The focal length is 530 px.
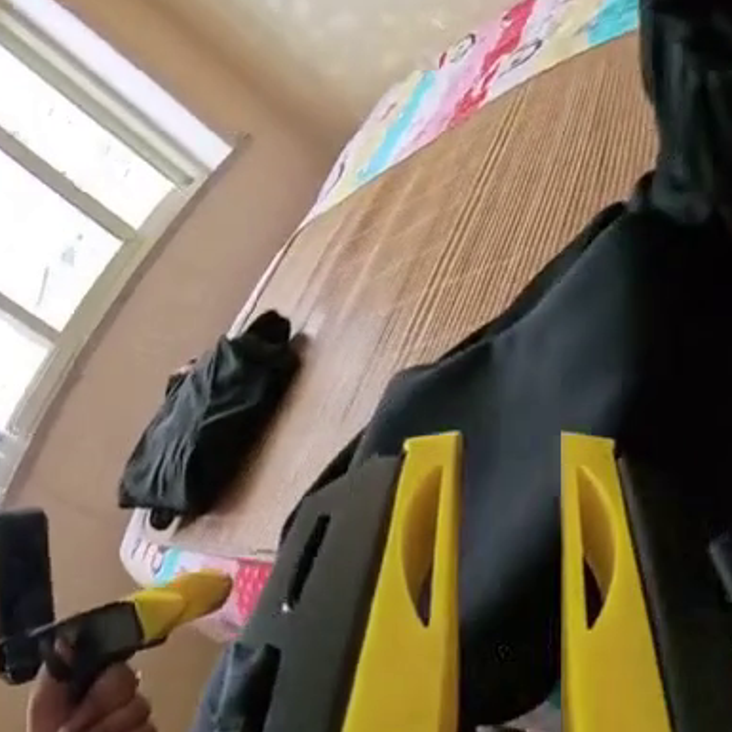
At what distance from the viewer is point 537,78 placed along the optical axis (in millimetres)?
775

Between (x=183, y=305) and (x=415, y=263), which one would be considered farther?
(x=183, y=305)

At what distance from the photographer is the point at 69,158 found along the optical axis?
1.738 metres

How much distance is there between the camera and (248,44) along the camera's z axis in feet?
5.975

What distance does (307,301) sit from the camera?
0.938 meters

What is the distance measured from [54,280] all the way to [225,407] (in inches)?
50.52

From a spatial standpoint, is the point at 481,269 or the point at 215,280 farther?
the point at 215,280

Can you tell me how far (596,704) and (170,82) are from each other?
7.011 ft

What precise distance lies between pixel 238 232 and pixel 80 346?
63.0cm

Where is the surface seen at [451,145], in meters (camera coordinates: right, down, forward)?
(0.128, -0.373, 0.862)

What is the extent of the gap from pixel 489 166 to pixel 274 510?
50.8 cm

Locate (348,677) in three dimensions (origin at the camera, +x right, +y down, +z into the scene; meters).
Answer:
(-0.004, 0.043, 0.067)

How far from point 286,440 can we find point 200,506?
6.65 inches

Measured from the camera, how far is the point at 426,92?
4.380 feet

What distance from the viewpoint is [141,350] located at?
1.563 m

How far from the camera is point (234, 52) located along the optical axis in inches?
73.44

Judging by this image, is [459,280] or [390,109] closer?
[459,280]

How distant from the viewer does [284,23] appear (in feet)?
5.564

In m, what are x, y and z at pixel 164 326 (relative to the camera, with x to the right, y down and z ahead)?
(-0.617, -0.132, 1.615)

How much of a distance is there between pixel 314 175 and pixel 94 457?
1252 millimetres

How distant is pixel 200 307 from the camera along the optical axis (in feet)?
5.532
